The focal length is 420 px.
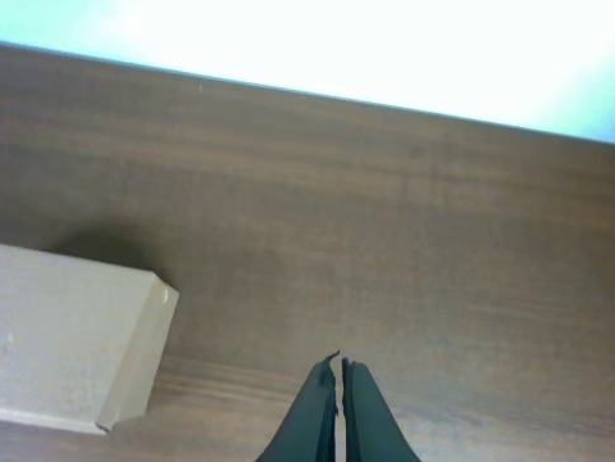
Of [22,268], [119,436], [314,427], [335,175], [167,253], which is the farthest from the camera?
[335,175]

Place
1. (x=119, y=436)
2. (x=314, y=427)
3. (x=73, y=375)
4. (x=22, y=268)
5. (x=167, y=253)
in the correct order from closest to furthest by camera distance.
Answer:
(x=314, y=427) → (x=73, y=375) → (x=22, y=268) → (x=119, y=436) → (x=167, y=253)

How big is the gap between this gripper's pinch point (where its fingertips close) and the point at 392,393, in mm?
423

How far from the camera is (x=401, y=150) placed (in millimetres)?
588

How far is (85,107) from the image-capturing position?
58.7 cm

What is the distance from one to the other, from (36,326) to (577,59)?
25.12 inches

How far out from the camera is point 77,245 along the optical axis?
521mm

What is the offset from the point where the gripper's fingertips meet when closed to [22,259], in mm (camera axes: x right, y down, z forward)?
(-271, -8, 311)

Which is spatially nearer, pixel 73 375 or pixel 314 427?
pixel 314 427

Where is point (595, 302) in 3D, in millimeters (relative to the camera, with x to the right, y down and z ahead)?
(387, 96, 525)

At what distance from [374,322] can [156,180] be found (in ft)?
1.092

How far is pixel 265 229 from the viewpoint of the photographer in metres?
0.540

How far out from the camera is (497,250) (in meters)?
0.543

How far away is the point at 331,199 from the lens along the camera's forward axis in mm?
558

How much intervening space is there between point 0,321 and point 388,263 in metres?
0.400

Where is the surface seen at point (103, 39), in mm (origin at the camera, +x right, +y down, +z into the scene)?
(-273, -258, 578)

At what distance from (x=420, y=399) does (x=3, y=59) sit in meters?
0.715

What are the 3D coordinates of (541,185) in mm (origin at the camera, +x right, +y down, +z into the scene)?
(344, -67, 581)

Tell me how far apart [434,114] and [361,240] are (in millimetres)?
235

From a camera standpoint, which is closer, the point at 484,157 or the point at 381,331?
the point at 381,331

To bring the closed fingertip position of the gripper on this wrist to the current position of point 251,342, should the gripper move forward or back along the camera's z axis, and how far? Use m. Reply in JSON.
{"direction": "forward", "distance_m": 0.397}

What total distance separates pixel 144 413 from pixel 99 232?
0.721ft

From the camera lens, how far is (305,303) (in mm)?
509

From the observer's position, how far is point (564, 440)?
466 millimetres

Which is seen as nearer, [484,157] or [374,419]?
[374,419]

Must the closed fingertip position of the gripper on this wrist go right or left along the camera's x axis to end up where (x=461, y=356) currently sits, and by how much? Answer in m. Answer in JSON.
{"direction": "right", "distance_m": 0.182}

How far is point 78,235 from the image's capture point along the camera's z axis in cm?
52.6
